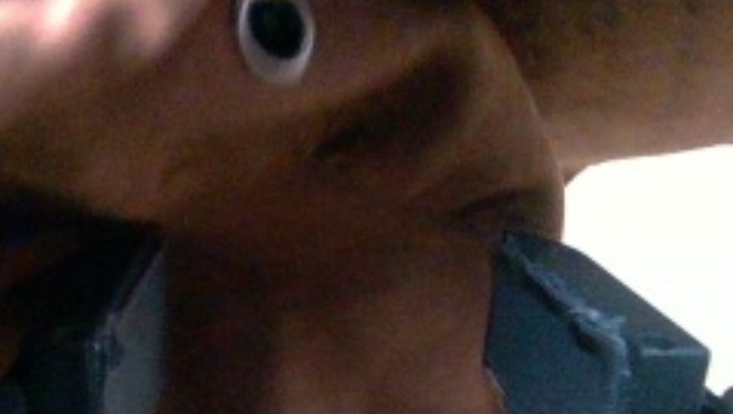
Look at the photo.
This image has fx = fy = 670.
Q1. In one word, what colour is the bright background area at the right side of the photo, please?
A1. White

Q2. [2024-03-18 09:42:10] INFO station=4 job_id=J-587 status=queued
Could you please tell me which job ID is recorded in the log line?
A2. The job ID recorded is J-587.

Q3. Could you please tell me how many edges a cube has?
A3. Twelve edges

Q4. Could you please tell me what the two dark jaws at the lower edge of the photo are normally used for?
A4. They are normally used for gripping and holding objects.

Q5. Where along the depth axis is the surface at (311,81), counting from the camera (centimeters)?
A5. 9.3 cm.

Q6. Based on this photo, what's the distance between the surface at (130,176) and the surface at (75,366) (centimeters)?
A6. 4.0 cm.

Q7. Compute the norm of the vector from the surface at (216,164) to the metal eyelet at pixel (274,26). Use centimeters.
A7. 2.3 cm.

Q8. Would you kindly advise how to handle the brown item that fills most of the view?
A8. Hold it gently but securely, and avoid squeezing or pulling it hard.

